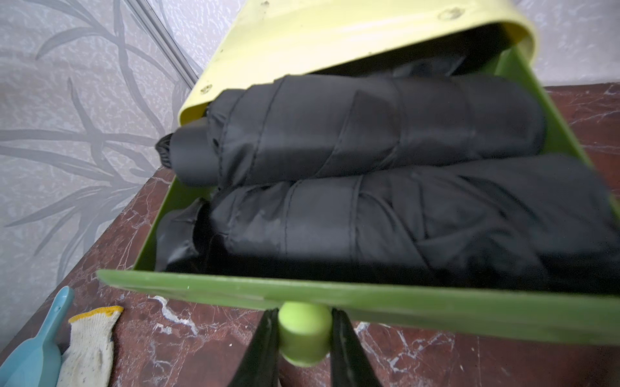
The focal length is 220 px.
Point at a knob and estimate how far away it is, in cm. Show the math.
Location: (303, 334)
Edge pixels: (279, 333), (329, 337)
Apparent span = sqrt((329 - 279)^2 + (337 - 333)^2) = 50 px
True span ≈ 1.8 cm
Depth = focal length * true span / apparent span = 220 * 1.8 / 50 = 7.9 cm
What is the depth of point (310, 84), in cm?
9.4
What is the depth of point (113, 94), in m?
0.530
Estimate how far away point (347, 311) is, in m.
0.083
